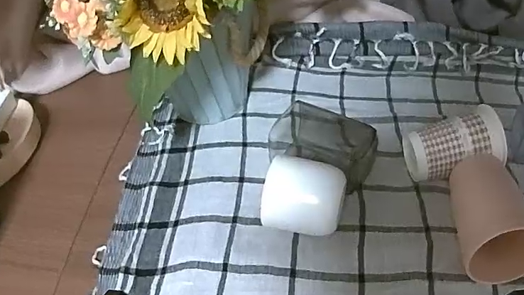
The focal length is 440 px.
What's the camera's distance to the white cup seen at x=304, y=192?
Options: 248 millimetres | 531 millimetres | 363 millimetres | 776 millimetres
363 millimetres
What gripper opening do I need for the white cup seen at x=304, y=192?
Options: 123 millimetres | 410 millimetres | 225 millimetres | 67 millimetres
67 millimetres
